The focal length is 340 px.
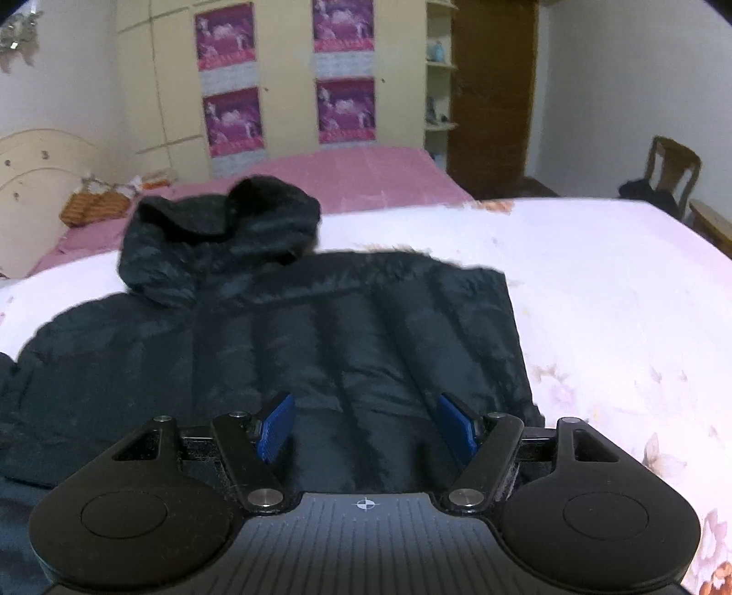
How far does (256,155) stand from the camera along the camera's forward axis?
2.051 m

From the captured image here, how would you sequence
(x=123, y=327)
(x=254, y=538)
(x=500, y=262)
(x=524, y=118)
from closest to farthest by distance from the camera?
(x=254, y=538)
(x=123, y=327)
(x=500, y=262)
(x=524, y=118)

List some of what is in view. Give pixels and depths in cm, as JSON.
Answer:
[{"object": "black hooded puffer jacket", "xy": [320, 338], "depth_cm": 27.4}, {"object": "white floral bedsheet", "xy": [617, 297], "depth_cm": 32.9}]

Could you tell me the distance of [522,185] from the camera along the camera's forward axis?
295.2 centimetres

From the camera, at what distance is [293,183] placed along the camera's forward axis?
1370 millimetres

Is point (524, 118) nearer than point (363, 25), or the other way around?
point (363, 25)

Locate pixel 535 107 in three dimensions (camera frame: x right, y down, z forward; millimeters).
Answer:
(1584, -1990, 2483)

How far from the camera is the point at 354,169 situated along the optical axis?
57.64 inches

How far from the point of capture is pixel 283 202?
0.395 metres

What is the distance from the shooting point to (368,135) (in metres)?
2.102

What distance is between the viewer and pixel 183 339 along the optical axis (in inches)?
10.87

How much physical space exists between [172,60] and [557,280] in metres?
2.479

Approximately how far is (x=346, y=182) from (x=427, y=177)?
351mm

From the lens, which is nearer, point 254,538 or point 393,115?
point 254,538

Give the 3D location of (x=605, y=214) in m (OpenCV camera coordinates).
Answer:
(0.445, -0.195, 0.504)

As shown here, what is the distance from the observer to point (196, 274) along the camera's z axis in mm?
341

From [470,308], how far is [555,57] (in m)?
3.321

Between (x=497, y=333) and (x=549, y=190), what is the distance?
10.776ft
